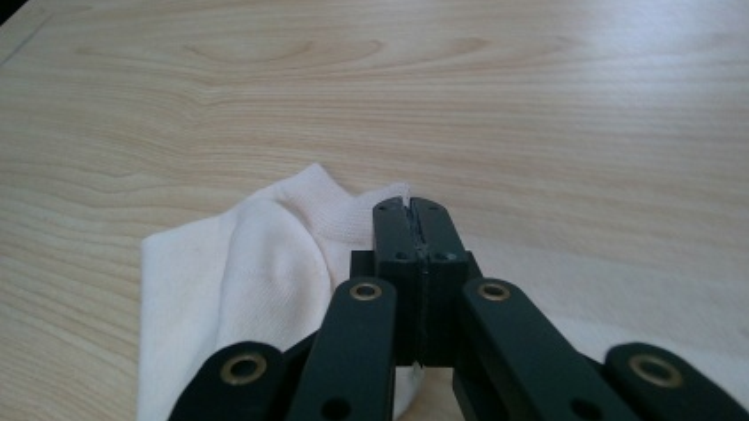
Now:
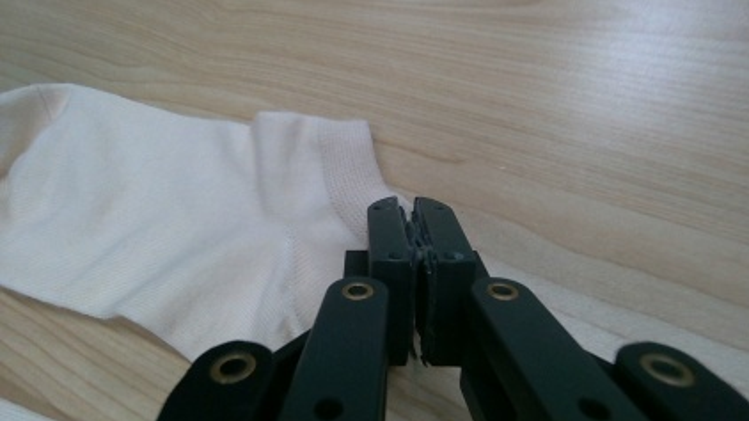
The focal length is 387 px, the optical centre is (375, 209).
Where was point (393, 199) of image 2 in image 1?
on the gripper
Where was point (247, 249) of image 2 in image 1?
hidden
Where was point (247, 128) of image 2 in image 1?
[226, 223]
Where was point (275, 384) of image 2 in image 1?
on the gripper
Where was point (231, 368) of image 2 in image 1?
on the gripper
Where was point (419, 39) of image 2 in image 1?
[375, 105]
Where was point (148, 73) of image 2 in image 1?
[139, 180]
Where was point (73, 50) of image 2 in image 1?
[77, 168]
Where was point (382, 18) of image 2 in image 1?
[340, 89]
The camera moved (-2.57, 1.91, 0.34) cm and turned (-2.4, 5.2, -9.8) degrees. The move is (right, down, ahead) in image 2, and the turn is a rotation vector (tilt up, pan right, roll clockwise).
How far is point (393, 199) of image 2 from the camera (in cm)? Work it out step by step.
Same point in image 1: it moves with the camera, so can't triangulate
Estimated depth ≈ 9.8 cm
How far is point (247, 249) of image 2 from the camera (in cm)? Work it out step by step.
Same point in image 1: hidden, so can't triangulate
Estimated depth ≈ 12.5 cm
